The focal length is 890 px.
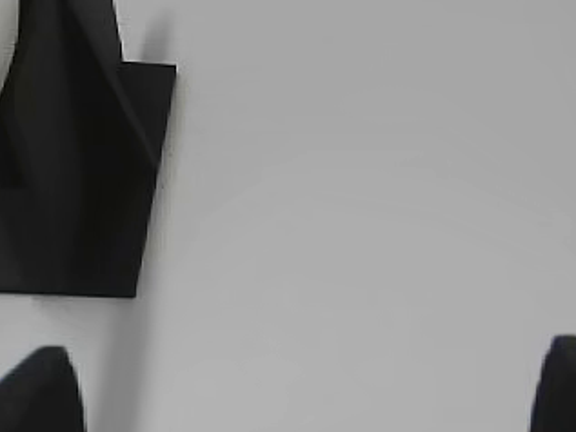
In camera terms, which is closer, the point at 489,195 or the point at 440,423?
the point at 440,423

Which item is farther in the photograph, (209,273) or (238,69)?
(238,69)

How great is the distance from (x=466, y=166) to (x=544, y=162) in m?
0.04

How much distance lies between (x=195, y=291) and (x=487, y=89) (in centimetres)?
20.5

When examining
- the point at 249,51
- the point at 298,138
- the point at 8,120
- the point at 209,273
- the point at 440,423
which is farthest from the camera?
the point at 249,51

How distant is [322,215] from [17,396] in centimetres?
33.8

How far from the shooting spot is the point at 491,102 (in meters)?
0.49

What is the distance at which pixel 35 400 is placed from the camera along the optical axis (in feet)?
0.34

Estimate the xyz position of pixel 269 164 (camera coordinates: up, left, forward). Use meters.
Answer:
(0.027, 0.009, 0.457)

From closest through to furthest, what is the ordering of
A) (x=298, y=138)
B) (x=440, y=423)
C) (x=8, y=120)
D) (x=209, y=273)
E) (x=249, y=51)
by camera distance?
(x=8, y=120) → (x=440, y=423) → (x=209, y=273) → (x=298, y=138) → (x=249, y=51)

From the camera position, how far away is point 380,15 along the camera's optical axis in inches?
20.97

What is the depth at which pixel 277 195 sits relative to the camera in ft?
1.46

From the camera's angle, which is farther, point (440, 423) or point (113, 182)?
point (113, 182)

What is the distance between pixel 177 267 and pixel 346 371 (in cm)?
9.4

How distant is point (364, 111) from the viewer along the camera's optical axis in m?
0.48

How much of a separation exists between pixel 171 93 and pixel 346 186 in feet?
0.36

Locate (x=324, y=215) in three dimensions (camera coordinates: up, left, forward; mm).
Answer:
(0, -18, 437)

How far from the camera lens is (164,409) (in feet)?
1.22

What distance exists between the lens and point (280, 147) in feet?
1.52

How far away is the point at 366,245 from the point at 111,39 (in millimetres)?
171

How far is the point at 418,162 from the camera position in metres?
0.46

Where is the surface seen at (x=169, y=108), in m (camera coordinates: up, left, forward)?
(0.057, 0.063, 0.477)

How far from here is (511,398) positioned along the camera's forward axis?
0.38m
